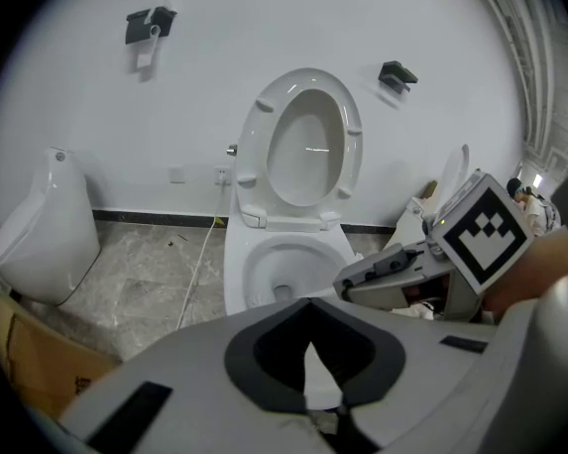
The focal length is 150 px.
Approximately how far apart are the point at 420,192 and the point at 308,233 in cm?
118.9

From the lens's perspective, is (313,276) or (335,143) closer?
(335,143)

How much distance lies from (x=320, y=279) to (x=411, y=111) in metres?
1.018

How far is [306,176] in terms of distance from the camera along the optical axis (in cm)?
43.5

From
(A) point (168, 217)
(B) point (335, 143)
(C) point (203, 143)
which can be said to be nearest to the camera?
(B) point (335, 143)

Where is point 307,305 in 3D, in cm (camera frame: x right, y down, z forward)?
(1.5, 5.5, 9.6)

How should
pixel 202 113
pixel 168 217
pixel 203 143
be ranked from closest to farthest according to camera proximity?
pixel 202 113
pixel 203 143
pixel 168 217

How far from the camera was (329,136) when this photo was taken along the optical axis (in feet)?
1.245

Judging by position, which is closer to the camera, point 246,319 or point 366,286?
point 246,319

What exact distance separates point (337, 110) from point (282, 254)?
471 mm

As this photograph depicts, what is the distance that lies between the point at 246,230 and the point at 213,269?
17.18 inches

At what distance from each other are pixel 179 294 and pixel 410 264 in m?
0.805

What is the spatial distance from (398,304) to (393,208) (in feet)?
3.945

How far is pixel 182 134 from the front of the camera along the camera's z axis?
0.554 metres

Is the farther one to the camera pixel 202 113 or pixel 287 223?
pixel 202 113

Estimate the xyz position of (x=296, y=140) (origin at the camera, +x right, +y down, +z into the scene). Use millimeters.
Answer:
(31, -243, 382)

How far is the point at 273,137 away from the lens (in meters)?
0.330

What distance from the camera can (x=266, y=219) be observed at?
16.44 inches

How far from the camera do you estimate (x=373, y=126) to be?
1.975ft

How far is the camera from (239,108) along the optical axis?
0.524 m

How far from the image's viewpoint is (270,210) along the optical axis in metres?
0.424

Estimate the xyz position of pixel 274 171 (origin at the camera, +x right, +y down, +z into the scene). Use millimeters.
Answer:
(-30, -154, 405)

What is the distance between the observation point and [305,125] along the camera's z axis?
0.363m
